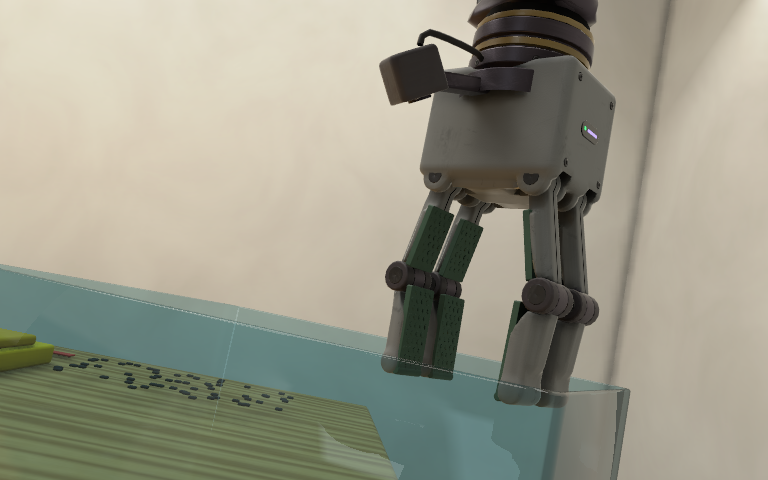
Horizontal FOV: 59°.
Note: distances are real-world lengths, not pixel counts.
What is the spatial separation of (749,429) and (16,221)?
5.706 ft

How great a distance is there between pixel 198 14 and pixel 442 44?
0.674 meters

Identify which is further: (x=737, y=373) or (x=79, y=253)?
(x=79, y=253)

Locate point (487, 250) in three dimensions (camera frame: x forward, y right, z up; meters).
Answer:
(1.861, 0.282, -0.029)

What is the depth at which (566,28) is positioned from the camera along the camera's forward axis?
33.6 centimetres

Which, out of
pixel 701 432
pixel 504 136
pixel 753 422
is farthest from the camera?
pixel 701 432

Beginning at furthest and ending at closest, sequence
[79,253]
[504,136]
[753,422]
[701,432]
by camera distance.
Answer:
[79,253]
[701,432]
[753,422]
[504,136]

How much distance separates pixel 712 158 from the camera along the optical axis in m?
1.562

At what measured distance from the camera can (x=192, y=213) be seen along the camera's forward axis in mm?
1806

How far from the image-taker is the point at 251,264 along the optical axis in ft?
5.921

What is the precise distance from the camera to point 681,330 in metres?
1.540

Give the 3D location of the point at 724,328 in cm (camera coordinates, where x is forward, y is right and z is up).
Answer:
(137.6, 68.5, -17.8)

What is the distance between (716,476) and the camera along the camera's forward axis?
1.302 meters

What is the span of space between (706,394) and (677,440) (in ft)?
0.452

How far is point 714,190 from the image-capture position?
1.524 meters

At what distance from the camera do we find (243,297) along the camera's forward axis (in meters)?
1.794

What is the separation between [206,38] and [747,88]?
134.2cm

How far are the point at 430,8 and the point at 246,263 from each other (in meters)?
0.874

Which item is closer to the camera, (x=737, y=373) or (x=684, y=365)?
(x=737, y=373)

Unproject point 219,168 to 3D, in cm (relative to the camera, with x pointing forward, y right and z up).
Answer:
(182.4, -43.9, 19.1)

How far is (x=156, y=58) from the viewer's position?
1.841m

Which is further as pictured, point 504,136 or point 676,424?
point 676,424

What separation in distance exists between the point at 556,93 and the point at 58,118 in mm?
1775
